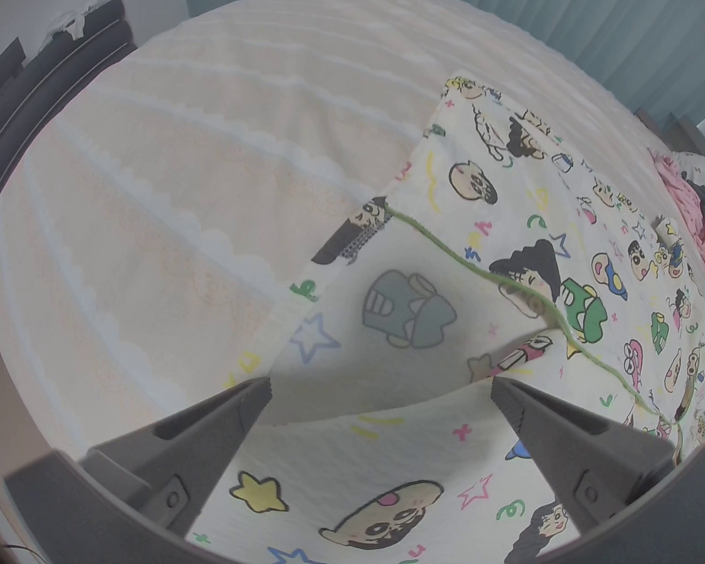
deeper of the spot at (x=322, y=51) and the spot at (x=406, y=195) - the spot at (x=322, y=51)
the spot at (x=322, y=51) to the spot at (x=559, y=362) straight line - 36.0 centimetres
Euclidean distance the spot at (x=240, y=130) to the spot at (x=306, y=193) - 8.3 centimetres
